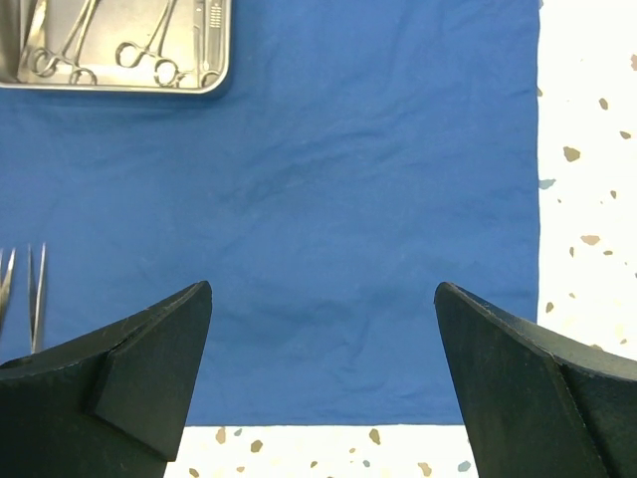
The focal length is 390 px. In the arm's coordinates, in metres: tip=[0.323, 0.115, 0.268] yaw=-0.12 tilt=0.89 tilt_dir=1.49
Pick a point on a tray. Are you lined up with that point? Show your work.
Tray: pixel (85, 45)
Spot straight below the gripper: (337, 267)
Error right in the picture ≈ -0.261 m
Error up in the picture ≈ 0.228 m
Picture right, in the arm's axes = (cos(yaw), sin(yaw)) = (cos(-0.12), sin(-0.12)) = (0.993, -0.120)
Picture up, in the arm's axes = (-sin(yaw), cos(yaw)) = (0.120, 0.993)
Move = error right × picture right + error up × picture up = -0.261 × (0.993, -0.120) + 0.228 × (0.120, 0.993) = (-0.232, 0.258) m
Goal = tip + move = (0.323, 0.115) + (-0.232, 0.258) = (0.091, 0.373) m
Distance to move = √((-0.232)² + 0.258²) = 0.347 m
Lined up (within 0.02 m)? 0.347 ≥ 0.02, so no
